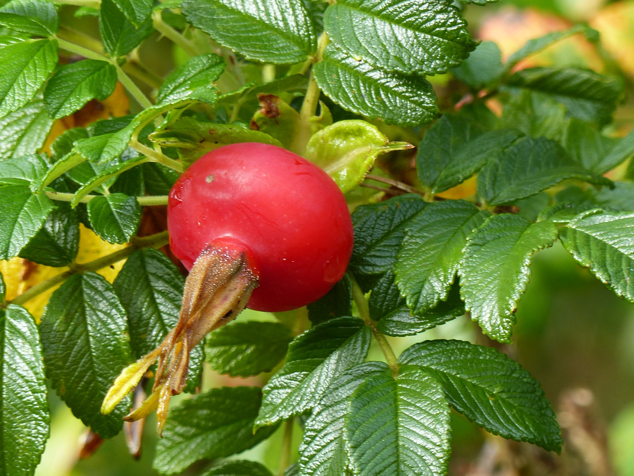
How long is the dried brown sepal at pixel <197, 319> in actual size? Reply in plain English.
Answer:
Around 2.8 centimetres, longest side.
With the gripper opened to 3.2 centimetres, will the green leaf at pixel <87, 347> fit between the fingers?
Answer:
Yep
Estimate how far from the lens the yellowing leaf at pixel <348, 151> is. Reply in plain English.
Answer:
Somewhere near 13.4 centimetres.
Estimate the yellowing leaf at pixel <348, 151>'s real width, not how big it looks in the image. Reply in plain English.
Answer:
1.0 centimetres
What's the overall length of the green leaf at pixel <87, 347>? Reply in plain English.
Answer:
It measures roughly 2.5 centimetres.
